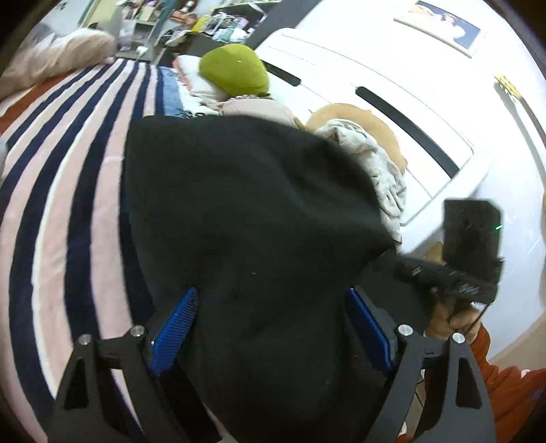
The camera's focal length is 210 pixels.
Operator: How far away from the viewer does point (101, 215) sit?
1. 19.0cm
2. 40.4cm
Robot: 1
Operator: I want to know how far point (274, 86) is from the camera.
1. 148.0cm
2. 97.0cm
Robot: 2
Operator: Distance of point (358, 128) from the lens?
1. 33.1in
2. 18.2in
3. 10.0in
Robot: 2
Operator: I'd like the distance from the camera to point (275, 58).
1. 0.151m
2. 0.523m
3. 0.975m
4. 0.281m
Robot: 3
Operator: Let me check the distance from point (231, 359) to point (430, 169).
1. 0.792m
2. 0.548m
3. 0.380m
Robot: 1
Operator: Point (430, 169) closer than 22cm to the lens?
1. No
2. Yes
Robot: 1
